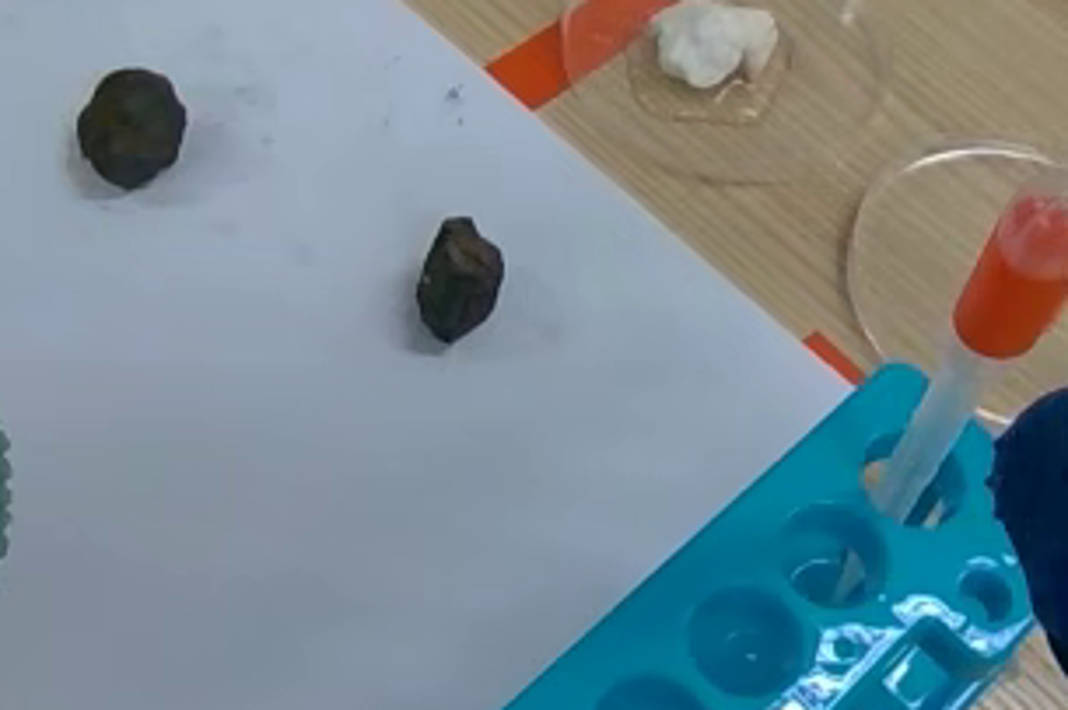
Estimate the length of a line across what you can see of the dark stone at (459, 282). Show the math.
True span ~ 2.7 cm
Edges: (443, 341), (475, 230)
Apparent span = sqrt((475 - 443)**2 + (341 - 230)**2) = 116 px
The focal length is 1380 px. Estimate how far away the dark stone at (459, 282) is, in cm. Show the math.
Distance = focal length * true span / apparent span = 1380 * 2.7 / 116 = 32.1 cm
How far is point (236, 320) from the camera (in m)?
0.323
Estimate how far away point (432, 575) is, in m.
0.298
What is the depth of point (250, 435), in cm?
30.9
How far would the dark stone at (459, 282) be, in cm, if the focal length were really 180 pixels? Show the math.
Distance = focal length * true span / apparent span = 180 * 2.7 / 116 = 4.2 cm
